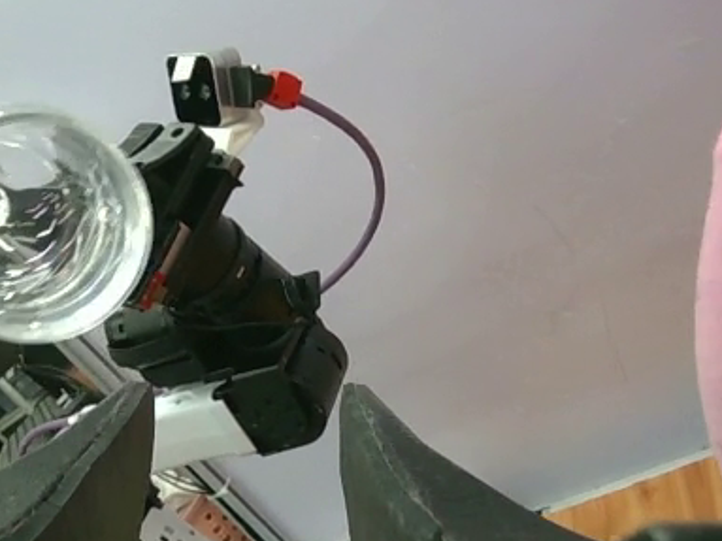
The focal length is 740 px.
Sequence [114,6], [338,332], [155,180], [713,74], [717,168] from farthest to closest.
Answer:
1. [338,332]
2. [114,6]
3. [713,74]
4. [155,180]
5. [717,168]

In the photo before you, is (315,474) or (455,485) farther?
(315,474)

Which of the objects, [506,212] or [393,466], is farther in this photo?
[506,212]

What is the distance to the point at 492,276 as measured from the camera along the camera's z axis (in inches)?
30.58

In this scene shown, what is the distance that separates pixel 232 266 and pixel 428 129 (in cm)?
35.2

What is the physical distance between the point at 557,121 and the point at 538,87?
3.6cm

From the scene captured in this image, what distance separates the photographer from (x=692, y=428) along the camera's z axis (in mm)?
809

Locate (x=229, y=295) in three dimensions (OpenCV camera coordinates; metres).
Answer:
(-0.078, 0.015, 0.428)

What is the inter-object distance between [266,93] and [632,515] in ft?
1.876

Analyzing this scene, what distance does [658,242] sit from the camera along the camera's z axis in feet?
2.380

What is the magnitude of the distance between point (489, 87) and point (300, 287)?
31.9 centimetres

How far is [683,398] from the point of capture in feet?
2.617

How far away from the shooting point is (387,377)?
86.5cm

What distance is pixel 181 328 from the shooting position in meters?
0.447

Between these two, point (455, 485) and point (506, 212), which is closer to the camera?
point (455, 485)

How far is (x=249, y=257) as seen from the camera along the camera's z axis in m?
0.435

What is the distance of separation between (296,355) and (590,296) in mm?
405

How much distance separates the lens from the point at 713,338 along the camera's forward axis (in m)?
0.186

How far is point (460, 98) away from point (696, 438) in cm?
44.0

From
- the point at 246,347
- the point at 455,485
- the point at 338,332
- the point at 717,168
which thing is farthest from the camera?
the point at 338,332

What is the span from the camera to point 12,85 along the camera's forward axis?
2.559 feet

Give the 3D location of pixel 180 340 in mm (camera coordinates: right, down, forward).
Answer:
(-115, 44, 455)

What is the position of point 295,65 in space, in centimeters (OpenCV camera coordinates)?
(-6.5, -19.7, 71.1)
